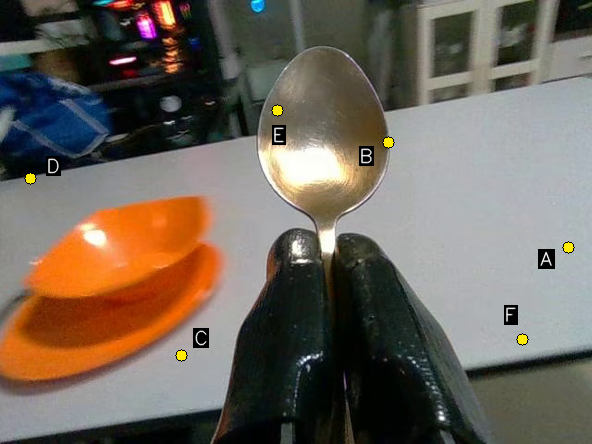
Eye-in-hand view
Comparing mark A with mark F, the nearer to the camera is mark F.
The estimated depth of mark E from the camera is 11.7 cm.
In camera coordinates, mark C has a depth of 29.8 cm.
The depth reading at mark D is 84.7 cm.
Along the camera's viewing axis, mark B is 11.7 cm out.
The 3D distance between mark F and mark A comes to 12.7 cm.
